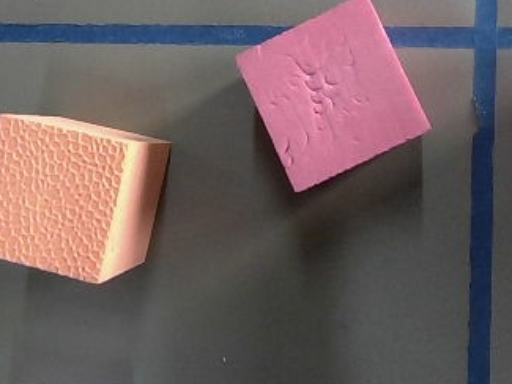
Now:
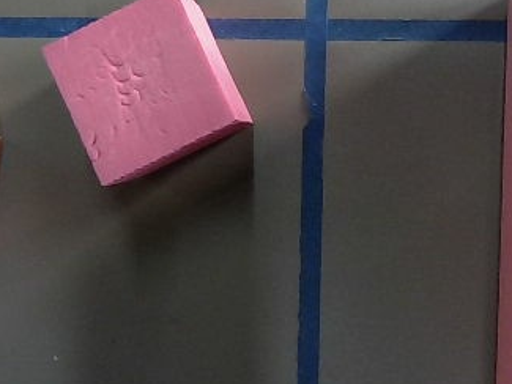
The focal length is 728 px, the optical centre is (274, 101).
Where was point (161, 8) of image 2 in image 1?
[353, 18]
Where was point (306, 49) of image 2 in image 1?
[475, 57]
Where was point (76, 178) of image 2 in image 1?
[244, 183]
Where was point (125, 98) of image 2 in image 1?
[318, 106]
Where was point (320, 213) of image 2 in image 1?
[490, 221]
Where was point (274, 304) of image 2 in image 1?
[444, 311]
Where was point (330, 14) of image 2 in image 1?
[500, 23]
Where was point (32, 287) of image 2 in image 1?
[200, 289]
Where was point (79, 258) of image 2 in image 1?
[247, 262]
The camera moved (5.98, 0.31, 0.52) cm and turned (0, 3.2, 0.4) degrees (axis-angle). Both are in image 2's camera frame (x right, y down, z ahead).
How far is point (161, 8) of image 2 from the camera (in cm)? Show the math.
Match in image 1: (353, 18)
Lens distortion: small
Corrected for the turn = (353, 18) rotated by (0, -3.2, -0.4) degrees = (311, 18)
Shift in x = 311 - 161 = 150 px
Pixels from centre = 311 - 274 = 37 px
Depth = (focal length × move right - pixels from centre × move ahead) / shift = (728 × 5.98 - 37 × 0.52) / 150 = (4353.44 - 19.24) / 150 = 4334.2 / 150 = 28.9 cm
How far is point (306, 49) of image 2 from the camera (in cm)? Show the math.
Match in image 1: (475, 57)
Lens distortion: small
Corrected for the turn = (475, 57) rotated by (0, -3.2, -0.4) degrees = (432, 56)
Shift in x = 432 - 306 = 126 px
Pixels from centre = 432 - 274 = 158 px
Depth = (focal length × move right - pixels from centre × move ahead) / shift = (728 × 5.98 - 158 × 0.52) / 126 = (4353.44 - 82.16) / 126 = 4271.28 / 126 = 33.9 cm
